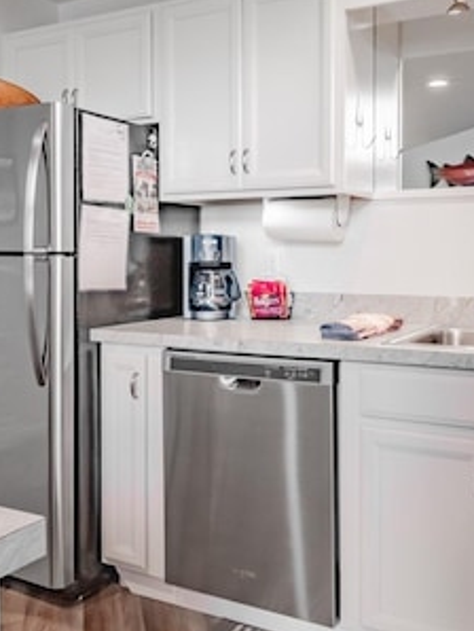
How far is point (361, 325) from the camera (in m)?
2.21
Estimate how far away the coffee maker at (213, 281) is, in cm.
277.0
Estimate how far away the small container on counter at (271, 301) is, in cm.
270.9
